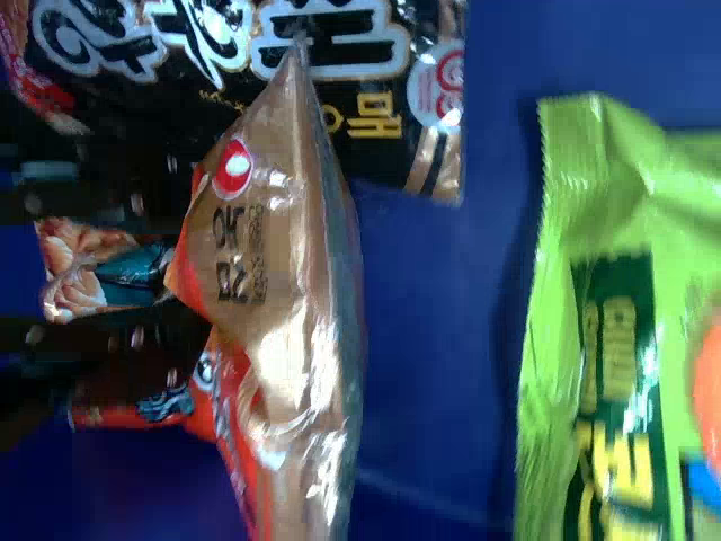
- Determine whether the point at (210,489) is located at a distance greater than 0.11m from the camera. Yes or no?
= Yes
